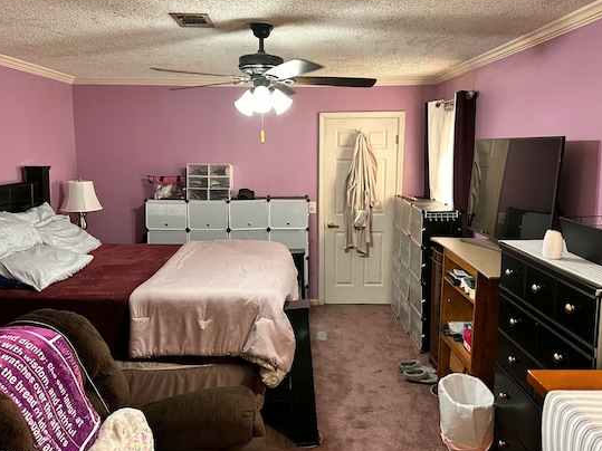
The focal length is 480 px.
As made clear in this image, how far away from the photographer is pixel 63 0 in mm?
2243

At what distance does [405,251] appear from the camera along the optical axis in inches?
177

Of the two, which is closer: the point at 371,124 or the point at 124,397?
the point at 124,397

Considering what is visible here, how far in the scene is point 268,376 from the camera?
2.68m

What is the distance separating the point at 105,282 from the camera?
3.13m

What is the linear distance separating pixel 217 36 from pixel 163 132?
2.25 metres

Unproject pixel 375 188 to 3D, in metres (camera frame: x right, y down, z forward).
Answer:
(0.79, -0.40, 5.08)

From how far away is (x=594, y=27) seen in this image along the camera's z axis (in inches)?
92.5

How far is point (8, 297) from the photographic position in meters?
2.87

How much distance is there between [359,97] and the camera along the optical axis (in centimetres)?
494

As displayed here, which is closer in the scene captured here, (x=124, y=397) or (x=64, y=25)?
(x=124, y=397)

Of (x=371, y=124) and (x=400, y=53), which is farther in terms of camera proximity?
(x=371, y=124)

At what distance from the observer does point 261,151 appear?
502 centimetres

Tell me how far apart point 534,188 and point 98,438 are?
2422 mm

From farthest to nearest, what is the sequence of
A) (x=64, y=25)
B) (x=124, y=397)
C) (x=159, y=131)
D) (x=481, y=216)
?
(x=159, y=131) > (x=481, y=216) > (x=64, y=25) > (x=124, y=397)

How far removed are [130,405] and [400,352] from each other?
2522mm

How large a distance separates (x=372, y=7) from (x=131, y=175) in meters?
3.49

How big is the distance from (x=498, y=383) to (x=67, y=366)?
6.47ft

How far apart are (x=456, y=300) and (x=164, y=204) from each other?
2936 mm

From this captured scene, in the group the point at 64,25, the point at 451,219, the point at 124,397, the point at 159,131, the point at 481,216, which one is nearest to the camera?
the point at 124,397

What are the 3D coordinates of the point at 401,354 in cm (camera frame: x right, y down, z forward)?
(84, 108, 404)

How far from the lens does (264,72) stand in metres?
2.76

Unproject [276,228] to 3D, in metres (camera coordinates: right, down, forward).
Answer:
(-0.25, 0.03, 4.85)
